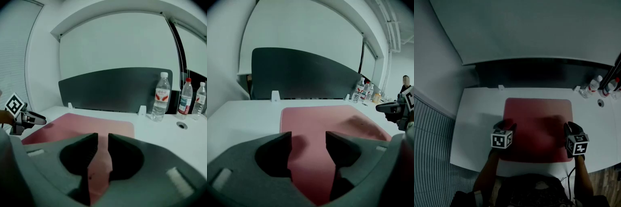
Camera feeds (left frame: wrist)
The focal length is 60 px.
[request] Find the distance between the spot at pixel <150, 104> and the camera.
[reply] 28.3 cm
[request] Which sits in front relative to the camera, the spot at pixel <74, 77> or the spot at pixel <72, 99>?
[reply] the spot at pixel <74, 77>
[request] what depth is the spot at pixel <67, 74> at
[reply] 61.5 cm
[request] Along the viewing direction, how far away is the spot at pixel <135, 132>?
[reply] 21.0 cm
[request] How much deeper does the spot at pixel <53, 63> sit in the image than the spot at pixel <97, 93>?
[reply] 19.2 cm
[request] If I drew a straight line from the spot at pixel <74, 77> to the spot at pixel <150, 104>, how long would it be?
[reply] 49.3 cm
